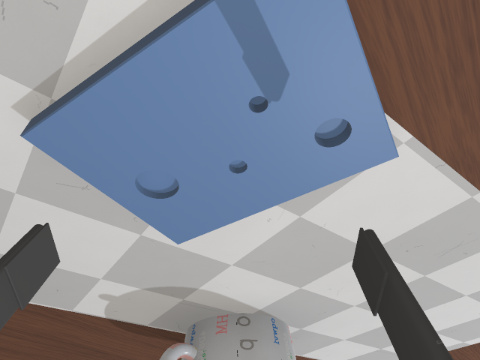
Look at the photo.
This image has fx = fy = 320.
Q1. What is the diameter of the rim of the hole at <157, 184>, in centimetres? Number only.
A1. 1.7

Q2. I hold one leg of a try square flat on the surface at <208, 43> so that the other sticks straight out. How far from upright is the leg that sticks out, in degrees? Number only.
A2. 0

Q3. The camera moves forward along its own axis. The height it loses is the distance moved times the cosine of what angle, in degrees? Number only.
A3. 47

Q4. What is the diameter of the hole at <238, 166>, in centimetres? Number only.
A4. 0.7

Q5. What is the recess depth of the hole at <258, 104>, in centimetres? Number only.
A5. 0.5

